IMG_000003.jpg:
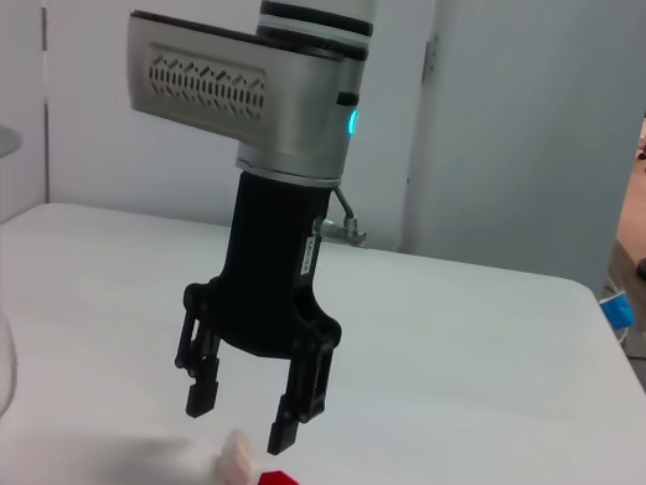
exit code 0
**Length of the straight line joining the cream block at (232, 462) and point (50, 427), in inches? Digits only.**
4.5

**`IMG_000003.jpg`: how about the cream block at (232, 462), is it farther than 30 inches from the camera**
No.

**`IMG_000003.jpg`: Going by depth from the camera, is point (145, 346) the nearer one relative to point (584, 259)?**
Yes.

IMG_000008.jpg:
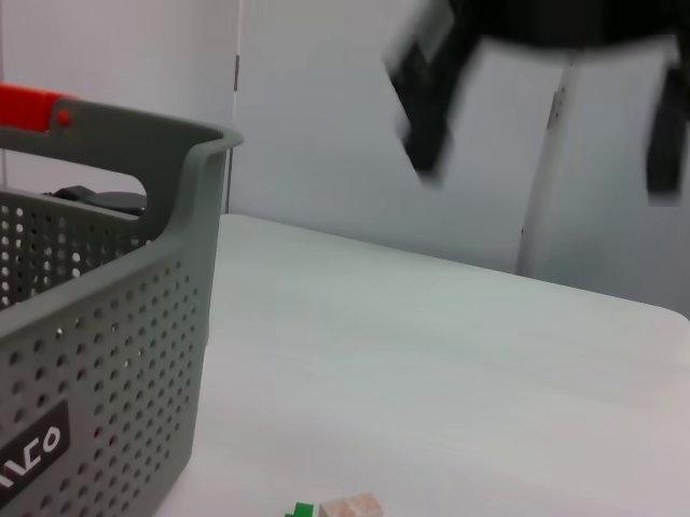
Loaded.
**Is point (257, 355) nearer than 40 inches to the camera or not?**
Yes.

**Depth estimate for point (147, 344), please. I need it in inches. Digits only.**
11.3

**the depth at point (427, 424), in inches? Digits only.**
18.2

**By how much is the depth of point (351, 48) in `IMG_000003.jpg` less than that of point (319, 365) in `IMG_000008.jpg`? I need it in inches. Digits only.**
8.0

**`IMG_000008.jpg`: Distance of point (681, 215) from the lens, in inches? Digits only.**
31.5

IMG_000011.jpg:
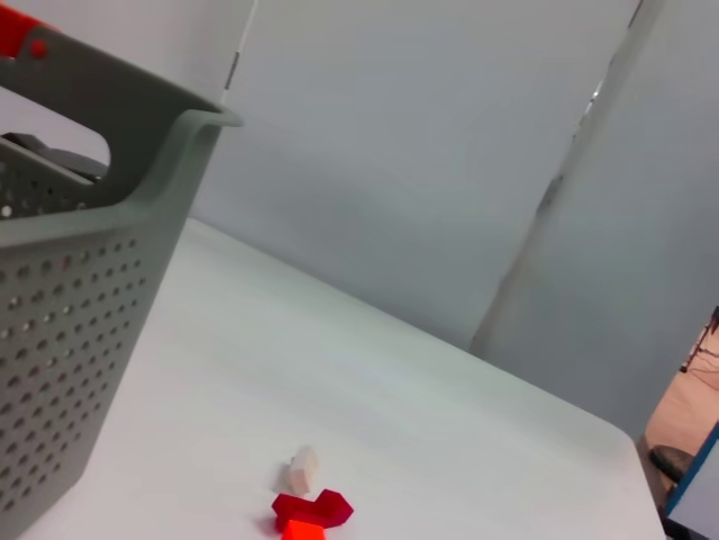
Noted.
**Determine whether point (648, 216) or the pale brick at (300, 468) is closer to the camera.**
pale brick at (300, 468)

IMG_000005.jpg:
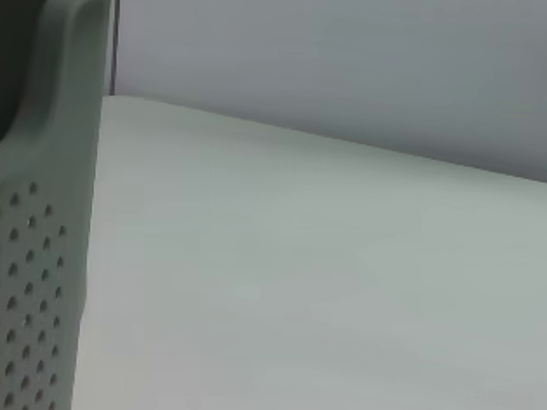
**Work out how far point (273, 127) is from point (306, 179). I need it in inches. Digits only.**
4.8

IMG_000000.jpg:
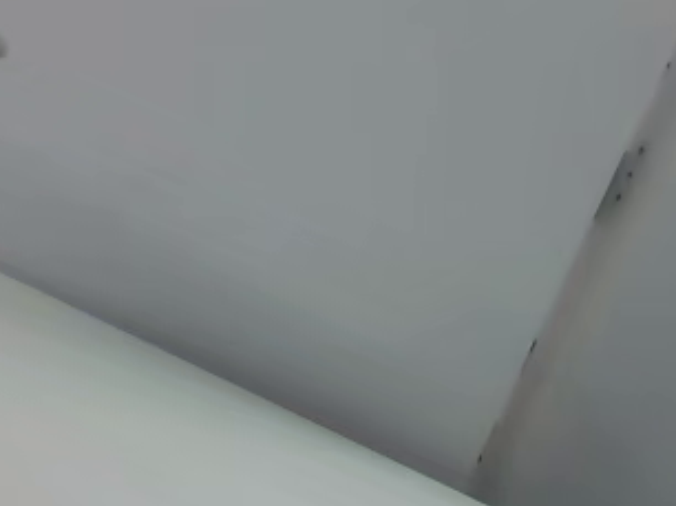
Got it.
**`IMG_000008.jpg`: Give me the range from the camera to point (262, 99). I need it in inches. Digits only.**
33.7

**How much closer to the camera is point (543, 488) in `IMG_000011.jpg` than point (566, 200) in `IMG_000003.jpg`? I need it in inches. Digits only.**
11.4

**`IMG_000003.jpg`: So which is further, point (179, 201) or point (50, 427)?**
point (179, 201)

